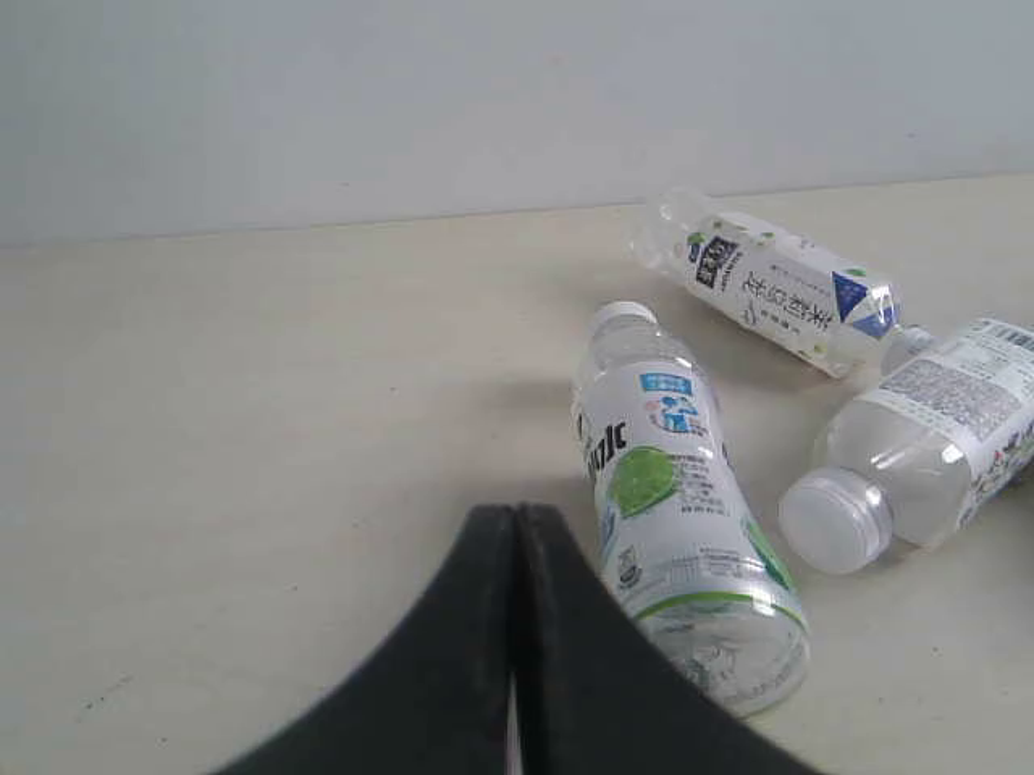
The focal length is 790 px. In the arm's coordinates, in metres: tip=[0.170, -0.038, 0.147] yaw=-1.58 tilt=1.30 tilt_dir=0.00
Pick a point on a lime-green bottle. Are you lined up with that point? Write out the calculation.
Lime-green bottle: pixel (687, 517)
Going straight down, the gripper lands: below the picture
Gap right in the picture: about 0.057 m
Gap up in the picture: about 0.116 m
Picture right, in the arm's axes = (cos(yaw), sin(yaw)) = (cos(-1.58), sin(-1.58)) = (-0.009, -1.000)
Picture up, in the arm's axes = (-sin(yaw), cos(yaw)) = (1.000, -0.009)
Move = gap right * picture right + gap up * picture up = 0.057 * (-0.009, -1.000) + 0.116 * (1.000, -0.009) = (0.115, -0.058) m
Goal = tip + move = (0.170, -0.038) + (0.115, -0.058) = (0.285, -0.096) m
Length of the move = sqrt(0.115^2 + (-0.058)^2) = 0.129 m
Lined up (within 0.02 m)? 0.129 >= 0.02, so no
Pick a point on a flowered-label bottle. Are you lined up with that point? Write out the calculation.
Flowered-label bottle: pixel (929, 444)
Going straight down, the gripper lands: below the picture
Gap right in the picture: about 0.165 m
Gap up in the picture: about 0.167 m
Picture right, in the arm's axes = (cos(yaw), sin(yaw)) = (cos(-1.58), sin(-1.58)) = (-0.009, -1.000)
Picture up, in the arm's axes = (-sin(yaw), cos(yaw)) = (1.000, -0.009)
Move = gap right * picture right + gap up * picture up = 0.165 * (-0.009, -1.000) + 0.167 * (1.000, -0.009) = (0.166, -0.167) m
Goal = tip + move = (0.170, -0.038) + (0.166, -0.167) = (0.336, -0.205) m
Length of the move = sqrt(0.166^2 + (-0.167)^2) = 0.235 m
Lined up (within 0.02 m)? 0.235 >= 0.02, so no
